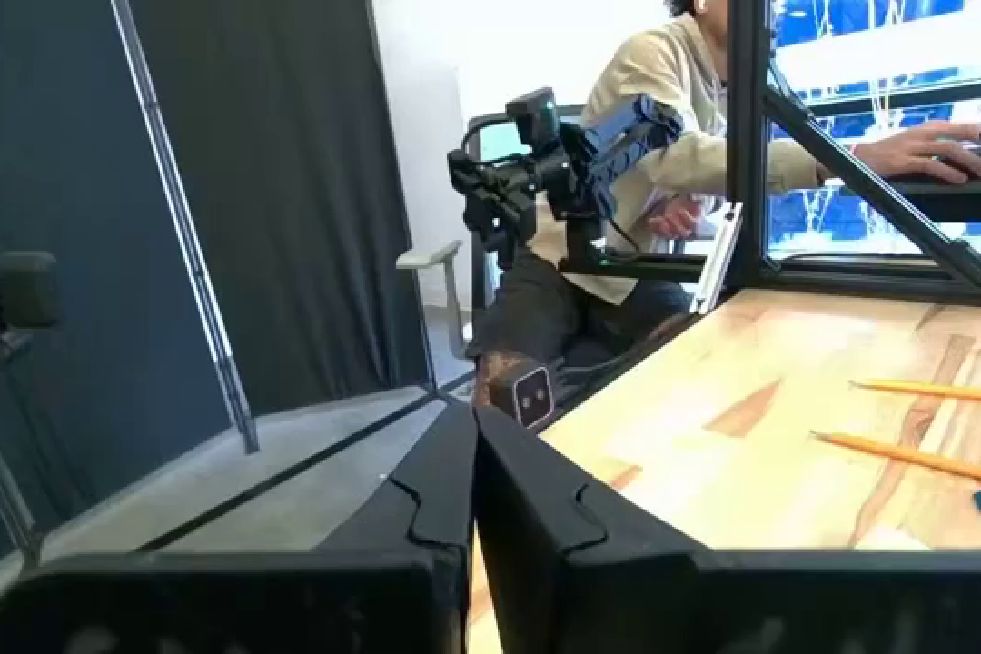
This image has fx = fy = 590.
horizontal and vertical end effector correction for the pencil near column 909, row 455 = right 12.0 inches / down 6.1 inches
fingers to the pencil near column 909, row 455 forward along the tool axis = 9.1 inches
